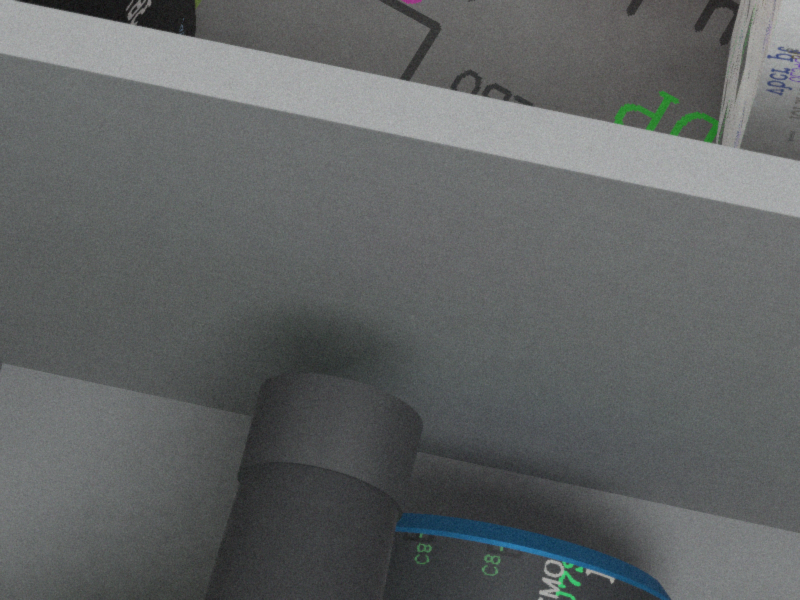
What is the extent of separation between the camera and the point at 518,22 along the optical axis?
2.328ft

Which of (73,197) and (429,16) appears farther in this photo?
(429,16)

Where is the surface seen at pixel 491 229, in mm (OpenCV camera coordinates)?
(15, -12, 507)

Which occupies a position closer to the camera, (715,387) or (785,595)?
(715,387)

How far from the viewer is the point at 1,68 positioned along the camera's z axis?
1.582 feet

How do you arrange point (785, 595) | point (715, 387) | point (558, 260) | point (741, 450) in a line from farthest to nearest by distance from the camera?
point (785, 595) > point (741, 450) > point (715, 387) > point (558, 260)

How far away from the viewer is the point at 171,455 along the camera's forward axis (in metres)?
0.679

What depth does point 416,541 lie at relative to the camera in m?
0.603

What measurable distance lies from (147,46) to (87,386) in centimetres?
22.0

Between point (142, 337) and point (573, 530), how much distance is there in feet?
0.359

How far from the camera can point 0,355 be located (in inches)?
26.72

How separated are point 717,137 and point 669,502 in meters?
0.086

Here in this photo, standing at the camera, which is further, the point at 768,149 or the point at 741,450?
the point at 741,450

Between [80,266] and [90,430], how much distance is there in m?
0.099

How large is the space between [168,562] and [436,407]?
0.257 ft

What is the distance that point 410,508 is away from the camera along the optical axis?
675 millimetres

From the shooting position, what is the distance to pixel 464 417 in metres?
0.638

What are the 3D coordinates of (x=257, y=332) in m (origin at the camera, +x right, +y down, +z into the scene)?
(-0.029, 0.007, 0.608)

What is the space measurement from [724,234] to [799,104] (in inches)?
2.82

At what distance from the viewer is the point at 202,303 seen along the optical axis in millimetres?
595

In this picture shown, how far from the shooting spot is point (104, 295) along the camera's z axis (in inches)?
23.88

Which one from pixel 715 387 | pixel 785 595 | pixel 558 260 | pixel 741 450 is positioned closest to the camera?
pixel 558 260

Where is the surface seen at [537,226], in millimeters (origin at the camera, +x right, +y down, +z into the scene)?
(23, -12, 500)
